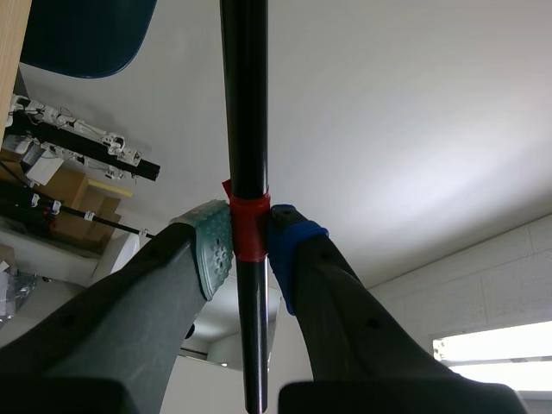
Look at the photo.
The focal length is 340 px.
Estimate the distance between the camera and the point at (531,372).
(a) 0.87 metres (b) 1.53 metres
b
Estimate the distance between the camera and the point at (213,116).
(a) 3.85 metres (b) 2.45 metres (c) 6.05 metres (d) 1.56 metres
d
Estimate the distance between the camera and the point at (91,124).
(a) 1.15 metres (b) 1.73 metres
b
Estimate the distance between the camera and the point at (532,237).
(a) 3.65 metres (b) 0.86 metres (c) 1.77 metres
c
